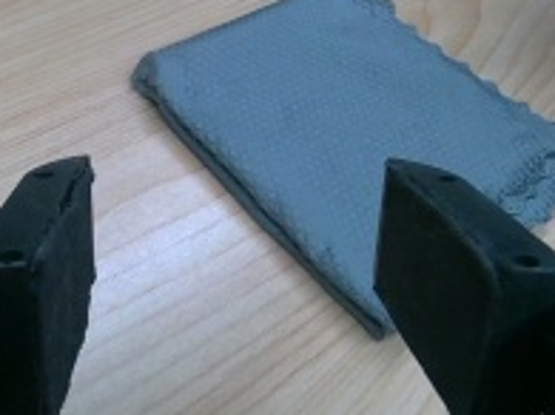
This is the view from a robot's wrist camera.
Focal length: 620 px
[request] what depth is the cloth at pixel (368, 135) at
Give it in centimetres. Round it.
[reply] Maybe 22 cm.
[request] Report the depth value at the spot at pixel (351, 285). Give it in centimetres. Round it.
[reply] The camera is 18 cm from the spot at pixel (351, 285).
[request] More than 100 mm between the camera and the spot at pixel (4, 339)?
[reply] No
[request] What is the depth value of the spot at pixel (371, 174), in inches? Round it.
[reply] The spot at pixel (371, 174) sits about 8 in away.
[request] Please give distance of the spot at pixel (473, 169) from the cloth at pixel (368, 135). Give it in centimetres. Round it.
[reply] 4 cm or so.
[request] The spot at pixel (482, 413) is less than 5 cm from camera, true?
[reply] No
